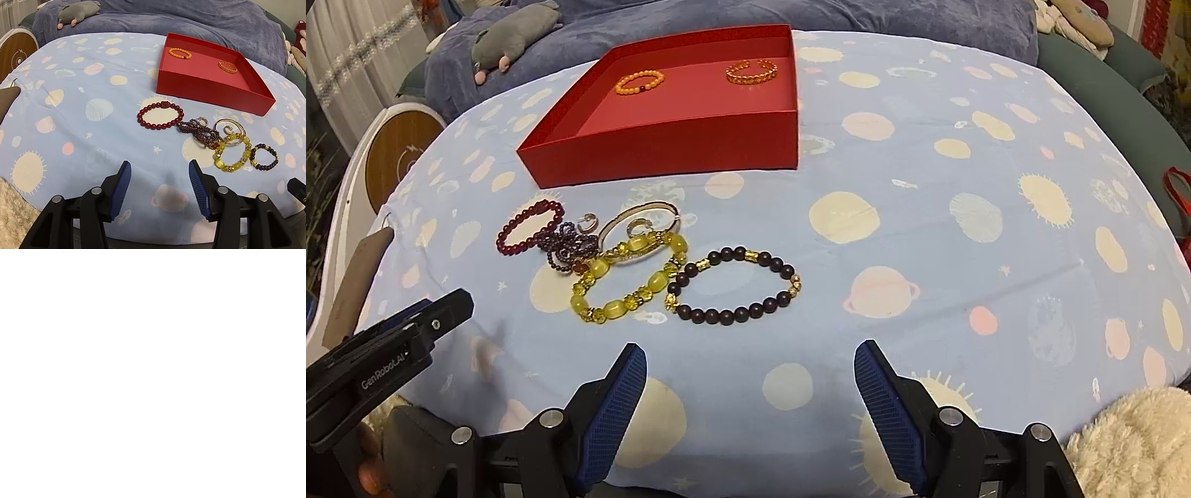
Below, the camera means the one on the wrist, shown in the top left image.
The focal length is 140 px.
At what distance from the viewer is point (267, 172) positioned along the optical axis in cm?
16.3

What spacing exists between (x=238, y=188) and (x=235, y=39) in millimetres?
1125

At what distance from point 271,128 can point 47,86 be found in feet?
1.59

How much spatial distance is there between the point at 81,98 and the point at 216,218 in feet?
0.81

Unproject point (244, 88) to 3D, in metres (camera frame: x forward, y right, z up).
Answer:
(0.299, 0.232, 0.093)

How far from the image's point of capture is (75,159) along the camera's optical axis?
0.516 ft

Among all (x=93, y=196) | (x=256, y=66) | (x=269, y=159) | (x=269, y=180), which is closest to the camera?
(x=93, y=196)

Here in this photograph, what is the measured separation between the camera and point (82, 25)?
29.80 inches

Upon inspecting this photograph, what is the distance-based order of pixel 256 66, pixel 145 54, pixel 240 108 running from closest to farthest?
pixel 240 108 < pixel 145 54 < pixel 256 66

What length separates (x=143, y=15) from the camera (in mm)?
926

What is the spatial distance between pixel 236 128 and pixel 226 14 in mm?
1352

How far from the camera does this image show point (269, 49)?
0.81 metres

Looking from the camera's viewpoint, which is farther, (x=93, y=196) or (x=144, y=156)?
(x=144, y=156)

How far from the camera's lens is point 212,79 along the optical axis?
30.0cm

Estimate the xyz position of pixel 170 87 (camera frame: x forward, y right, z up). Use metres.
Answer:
(0.228, 0.029, 0.062)

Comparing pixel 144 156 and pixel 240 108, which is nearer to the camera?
pixel 144 156

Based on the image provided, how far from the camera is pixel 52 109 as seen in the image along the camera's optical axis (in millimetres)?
200

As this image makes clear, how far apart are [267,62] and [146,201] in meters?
1.28

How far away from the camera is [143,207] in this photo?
132mm

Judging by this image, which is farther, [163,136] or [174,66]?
[174,66]

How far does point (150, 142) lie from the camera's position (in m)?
0.18

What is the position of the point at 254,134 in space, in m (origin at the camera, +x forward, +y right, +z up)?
(0.209, 0.184, -0.018)

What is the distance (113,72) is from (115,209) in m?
0.27
